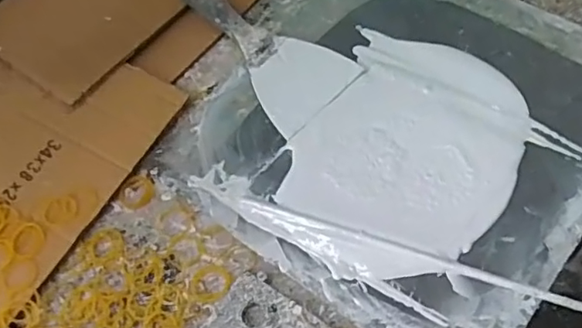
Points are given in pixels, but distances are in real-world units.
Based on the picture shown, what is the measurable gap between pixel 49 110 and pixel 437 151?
0.356 metres

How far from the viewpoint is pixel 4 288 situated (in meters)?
0.466

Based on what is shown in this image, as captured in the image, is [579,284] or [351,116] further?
[579,284]

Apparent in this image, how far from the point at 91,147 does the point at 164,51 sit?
119mm

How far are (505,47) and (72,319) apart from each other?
440mm

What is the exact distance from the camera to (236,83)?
539mm

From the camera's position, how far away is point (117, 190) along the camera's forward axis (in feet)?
1.647

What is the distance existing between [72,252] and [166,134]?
0.129m

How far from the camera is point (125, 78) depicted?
0.551 m

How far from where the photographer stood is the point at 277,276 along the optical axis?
0.443 metres

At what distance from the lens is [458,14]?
0.539 meters

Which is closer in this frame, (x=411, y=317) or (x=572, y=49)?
(x=411, y=317)

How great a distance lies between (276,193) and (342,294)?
103 mm

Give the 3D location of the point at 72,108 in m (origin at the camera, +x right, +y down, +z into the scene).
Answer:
(-0.202, -0.051, 0.536)

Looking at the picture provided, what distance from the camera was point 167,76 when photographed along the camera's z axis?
55.2 cm

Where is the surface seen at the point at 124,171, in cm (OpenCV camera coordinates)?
(-14.7, 0.7, 50.7)

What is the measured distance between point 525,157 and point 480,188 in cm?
4.9

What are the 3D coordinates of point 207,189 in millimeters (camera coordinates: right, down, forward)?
(-71, 22, 487)

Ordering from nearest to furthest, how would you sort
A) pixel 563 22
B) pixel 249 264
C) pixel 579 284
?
pixel 249 264
pixel 563 22
pixel 579 284

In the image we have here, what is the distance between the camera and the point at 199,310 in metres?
0.442

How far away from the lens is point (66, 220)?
1.601 feet

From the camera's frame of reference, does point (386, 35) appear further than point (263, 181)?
Yes

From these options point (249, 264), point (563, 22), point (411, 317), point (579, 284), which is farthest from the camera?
point (579, 284)
